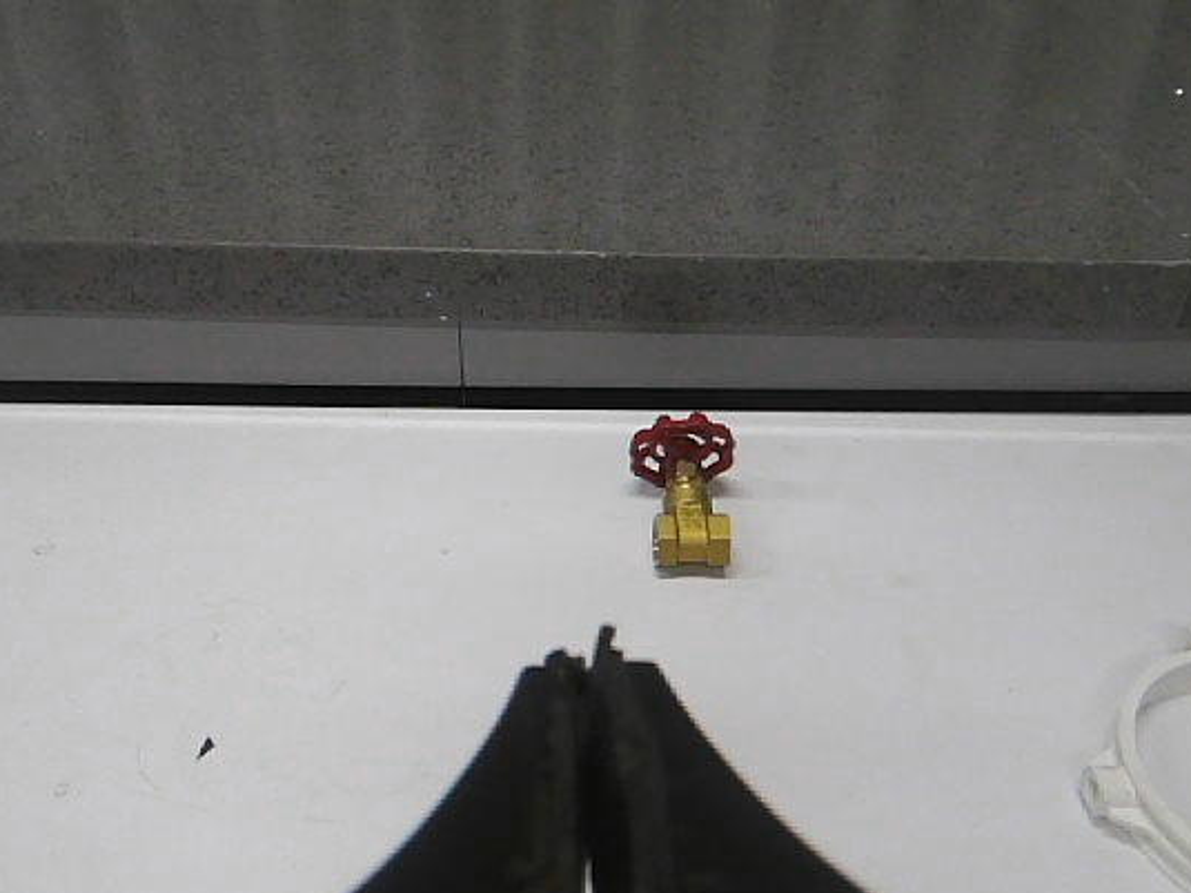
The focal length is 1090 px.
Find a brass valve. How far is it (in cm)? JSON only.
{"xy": [677, 455], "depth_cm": 52.8}
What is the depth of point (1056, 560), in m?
0.515
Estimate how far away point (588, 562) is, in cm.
50.8
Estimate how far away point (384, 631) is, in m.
0.472
